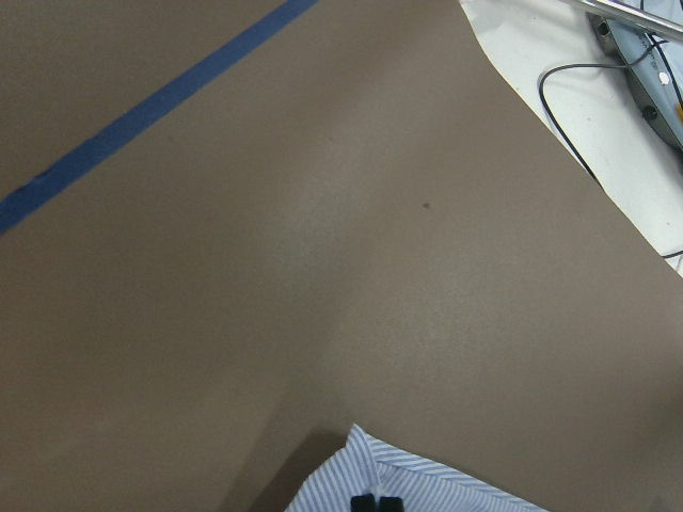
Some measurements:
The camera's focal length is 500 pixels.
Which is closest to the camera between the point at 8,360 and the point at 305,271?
the point at 8,360

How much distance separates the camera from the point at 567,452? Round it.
26 cm

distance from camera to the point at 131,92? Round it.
21 cm

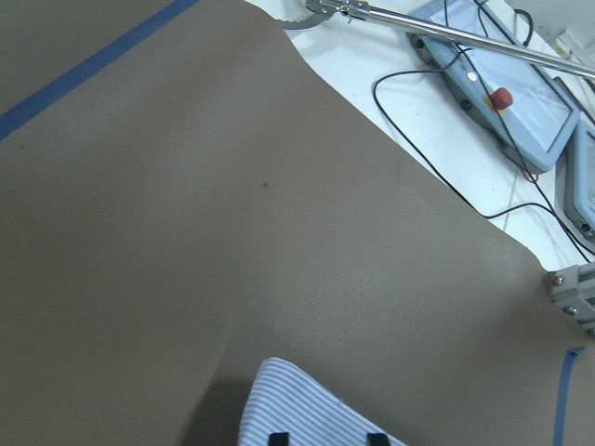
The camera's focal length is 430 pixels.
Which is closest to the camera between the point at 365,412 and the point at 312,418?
the point at 312,418

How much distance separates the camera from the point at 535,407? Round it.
31 cm

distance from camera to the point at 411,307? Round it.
29 cm

